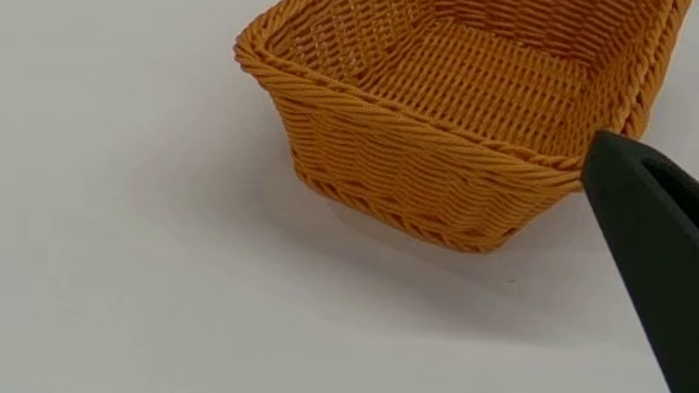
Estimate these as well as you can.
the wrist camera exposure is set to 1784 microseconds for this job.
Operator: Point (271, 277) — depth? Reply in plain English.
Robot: In this image, the depth of point (271, 277) is roughly 362mm.
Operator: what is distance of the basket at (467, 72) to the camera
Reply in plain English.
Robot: Along the camera's viewing axis, the basket at (467, 72) is 539mm out.
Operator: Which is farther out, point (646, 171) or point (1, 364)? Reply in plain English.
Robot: Depth comparison of point (646, 171) and point (1, 364): the farther is point (1, 364).
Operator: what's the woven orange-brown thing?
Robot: it's a wicker-style basket.
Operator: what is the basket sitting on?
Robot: it's sitting on a plain, pale surface.
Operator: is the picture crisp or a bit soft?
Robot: a bit soft
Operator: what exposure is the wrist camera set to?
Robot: 1784 microseconds
